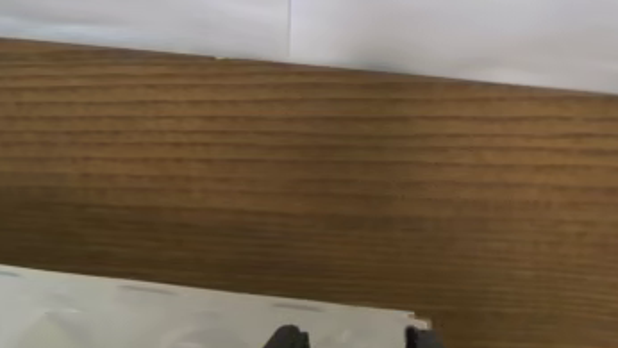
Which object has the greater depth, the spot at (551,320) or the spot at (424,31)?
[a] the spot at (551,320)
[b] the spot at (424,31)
[b]

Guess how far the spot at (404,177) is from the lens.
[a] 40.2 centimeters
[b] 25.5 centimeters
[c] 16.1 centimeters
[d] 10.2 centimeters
[b]

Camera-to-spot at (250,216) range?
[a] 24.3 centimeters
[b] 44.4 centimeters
[a]

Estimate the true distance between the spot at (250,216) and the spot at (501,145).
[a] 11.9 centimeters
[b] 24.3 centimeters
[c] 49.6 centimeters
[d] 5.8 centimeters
[a]

